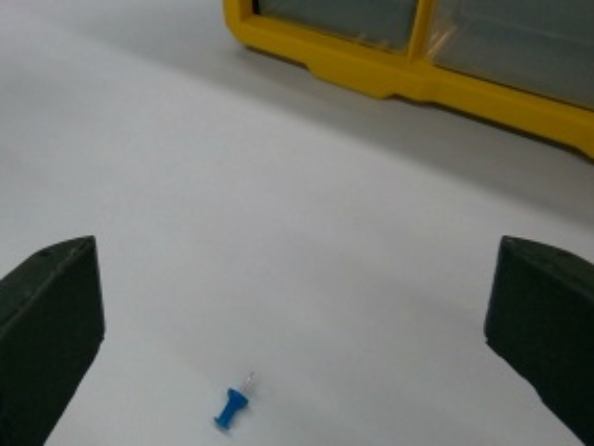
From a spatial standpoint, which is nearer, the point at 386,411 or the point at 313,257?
the point at 386,411

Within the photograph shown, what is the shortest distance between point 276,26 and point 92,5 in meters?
0.20

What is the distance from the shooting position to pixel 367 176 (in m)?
0.25

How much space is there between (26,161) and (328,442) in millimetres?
230

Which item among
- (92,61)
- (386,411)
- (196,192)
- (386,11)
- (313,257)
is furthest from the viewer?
(92,61)

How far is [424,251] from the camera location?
0.711 ft

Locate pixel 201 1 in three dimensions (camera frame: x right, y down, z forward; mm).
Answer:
(-85, -196, 394)

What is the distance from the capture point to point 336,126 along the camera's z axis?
0.28 m

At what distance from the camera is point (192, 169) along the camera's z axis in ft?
0.83

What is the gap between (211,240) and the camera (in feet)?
0.72

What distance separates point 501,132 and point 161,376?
0.23 m

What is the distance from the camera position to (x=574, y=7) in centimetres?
22.1

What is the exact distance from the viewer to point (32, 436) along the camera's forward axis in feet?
0.22

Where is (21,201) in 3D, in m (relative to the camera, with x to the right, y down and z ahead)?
(-0.153, -0.012, 0.237)

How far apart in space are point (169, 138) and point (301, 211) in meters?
0.10

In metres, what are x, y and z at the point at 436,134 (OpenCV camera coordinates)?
(0.080, -0.051, 0.271)

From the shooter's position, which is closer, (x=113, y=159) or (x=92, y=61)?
(x=113, y=159)

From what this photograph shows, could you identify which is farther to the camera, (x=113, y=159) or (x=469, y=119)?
(x=469, y=119)

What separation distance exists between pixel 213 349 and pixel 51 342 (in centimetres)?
11.6

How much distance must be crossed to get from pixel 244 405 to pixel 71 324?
0.10 m

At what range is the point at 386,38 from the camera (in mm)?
279

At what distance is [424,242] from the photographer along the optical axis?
0.22 m

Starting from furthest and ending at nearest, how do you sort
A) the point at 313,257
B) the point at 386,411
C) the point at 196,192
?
the point at 196,192 > the point at 313,257 > the point at 386,411
